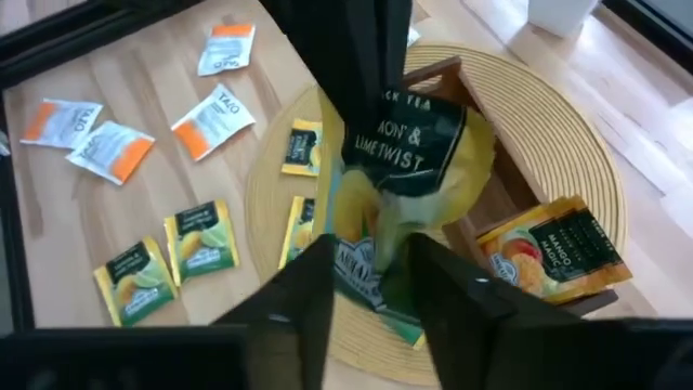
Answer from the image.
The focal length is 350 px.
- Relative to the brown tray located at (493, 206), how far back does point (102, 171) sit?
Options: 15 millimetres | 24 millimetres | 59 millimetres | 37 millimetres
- 59 millimetres
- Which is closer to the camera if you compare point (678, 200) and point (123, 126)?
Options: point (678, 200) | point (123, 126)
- point (678, 200)
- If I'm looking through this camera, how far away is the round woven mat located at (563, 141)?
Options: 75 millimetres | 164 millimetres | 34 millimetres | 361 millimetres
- 361 millimetres
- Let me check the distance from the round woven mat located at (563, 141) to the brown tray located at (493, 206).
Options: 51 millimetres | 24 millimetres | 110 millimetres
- 110 millimetres
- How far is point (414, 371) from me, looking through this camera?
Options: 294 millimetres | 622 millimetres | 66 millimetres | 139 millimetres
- 294 millimetres
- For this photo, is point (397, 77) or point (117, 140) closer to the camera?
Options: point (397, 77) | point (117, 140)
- point (397, 77)
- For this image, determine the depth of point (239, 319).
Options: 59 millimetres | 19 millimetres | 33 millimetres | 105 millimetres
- 59 millimetres
